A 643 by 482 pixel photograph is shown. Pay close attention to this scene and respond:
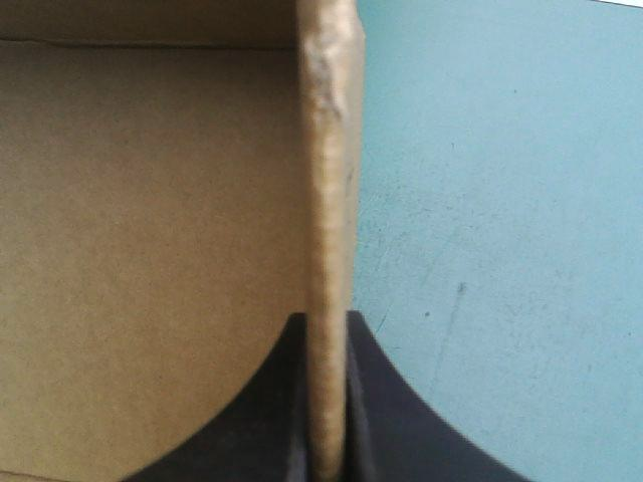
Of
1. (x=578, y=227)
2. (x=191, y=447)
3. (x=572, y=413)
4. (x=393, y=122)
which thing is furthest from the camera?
(x=393, y=122)

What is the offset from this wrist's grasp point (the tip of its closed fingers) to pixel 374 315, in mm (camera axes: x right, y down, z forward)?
(46, 53, 308)

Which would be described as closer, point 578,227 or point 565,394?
point 565,394

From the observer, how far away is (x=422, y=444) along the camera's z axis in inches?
2.69

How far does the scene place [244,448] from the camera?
6.6cm

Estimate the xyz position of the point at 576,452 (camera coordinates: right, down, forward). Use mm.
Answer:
(191, 175, 374)

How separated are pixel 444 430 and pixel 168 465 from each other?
3.9 cm

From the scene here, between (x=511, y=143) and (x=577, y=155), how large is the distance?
59 mm

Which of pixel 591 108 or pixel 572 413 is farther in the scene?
pixel 591 108

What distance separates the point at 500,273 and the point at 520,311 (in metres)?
0.035

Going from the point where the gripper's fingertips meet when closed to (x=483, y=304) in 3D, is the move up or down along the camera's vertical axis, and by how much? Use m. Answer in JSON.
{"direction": "down", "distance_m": 0.042}

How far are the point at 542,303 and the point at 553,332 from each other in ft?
0.081

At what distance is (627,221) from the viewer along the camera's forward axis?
0.440 metres

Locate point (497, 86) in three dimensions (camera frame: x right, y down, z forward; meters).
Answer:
(0.182, -0.134, 0.511)

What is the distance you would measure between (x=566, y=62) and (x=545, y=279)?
0.778 feet

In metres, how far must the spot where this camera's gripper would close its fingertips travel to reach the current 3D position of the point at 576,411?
0.347

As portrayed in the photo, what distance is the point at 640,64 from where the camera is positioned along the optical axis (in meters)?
0.504

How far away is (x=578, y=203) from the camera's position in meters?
0.451

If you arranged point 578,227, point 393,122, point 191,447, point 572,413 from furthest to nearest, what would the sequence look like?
point 393,122, point 578,227, point 572,413, point 191,447

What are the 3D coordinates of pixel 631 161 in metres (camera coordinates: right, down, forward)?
(0.287, -0.052, 0.462)

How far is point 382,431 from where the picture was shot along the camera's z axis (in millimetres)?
73

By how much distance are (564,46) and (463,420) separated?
0.389 m

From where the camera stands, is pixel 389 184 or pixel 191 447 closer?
pixel 191 447

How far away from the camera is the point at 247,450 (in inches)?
2.59

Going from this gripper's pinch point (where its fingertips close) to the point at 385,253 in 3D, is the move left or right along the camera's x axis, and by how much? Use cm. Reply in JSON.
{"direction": "right", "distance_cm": 5.8}

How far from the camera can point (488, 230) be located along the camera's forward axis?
45.0 centimetres

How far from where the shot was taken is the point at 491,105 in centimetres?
50.2
